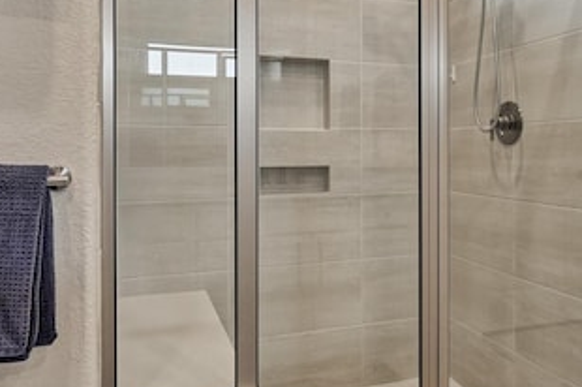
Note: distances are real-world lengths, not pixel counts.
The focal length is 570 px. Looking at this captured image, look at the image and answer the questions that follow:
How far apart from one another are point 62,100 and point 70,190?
0.57 feet

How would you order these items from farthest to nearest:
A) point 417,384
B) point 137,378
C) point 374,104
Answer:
point 374,104 → point 417,384 → point 137,378

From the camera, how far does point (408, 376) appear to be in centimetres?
172

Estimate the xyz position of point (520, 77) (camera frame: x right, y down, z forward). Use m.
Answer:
(0.77, -0.39, 1.82)

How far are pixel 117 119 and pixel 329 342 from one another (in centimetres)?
118

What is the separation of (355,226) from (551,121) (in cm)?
76

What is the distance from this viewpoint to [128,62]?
1350 mm

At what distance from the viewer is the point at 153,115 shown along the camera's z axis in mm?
1455

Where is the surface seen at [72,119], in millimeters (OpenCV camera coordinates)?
(-414, -146, 1140)

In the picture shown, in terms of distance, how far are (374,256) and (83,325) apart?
41.9 inches

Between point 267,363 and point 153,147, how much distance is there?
2.34 feet

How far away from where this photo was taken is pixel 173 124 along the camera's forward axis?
1481 mm

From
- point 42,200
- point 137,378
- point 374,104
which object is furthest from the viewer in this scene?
point 374,104

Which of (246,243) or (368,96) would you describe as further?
(368,96)

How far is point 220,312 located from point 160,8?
0.76 m

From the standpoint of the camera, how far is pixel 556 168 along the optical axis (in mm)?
1791

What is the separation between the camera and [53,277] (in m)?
1.12

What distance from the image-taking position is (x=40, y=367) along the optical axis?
1.17 metres

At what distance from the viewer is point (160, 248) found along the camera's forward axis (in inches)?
59.3

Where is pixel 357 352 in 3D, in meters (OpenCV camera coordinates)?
(0.25, 0.57, 2.11)

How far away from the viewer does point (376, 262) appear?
1974 millimetres

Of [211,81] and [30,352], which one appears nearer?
[30,352]

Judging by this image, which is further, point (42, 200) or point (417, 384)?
point (417, 384)
